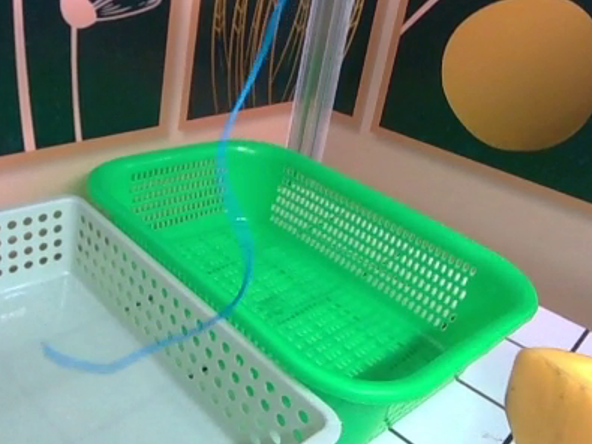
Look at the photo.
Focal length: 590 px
Give the two-axis move, ignoring depth, that centers the gripper on the pale mint basket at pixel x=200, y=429. (Unit: inches) Answer in JSON. Count right and down as positive.

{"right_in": -0.4, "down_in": 11.5}

In gripper-forward terms, how far away is the pale mint basket from the tips? (Unit: inches) Answer in JSON.

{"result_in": 8.9}

